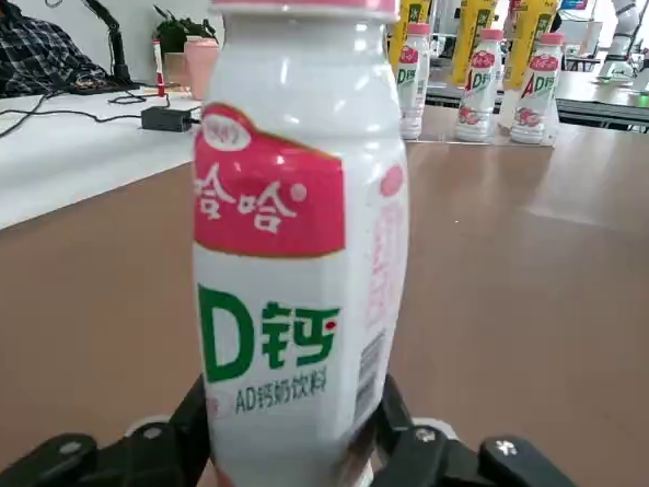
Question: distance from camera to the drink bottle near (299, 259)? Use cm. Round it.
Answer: 8 centimeters

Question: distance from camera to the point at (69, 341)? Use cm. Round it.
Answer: 25 centimeters

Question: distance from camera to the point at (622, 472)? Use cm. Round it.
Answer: 20 centimeters

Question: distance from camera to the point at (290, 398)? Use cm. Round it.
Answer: 10 centimeters

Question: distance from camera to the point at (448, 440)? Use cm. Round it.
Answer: 10 centimeters

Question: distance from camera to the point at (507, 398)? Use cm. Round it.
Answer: 23 centimeters

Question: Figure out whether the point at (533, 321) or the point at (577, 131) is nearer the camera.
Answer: The point at (533, 321)

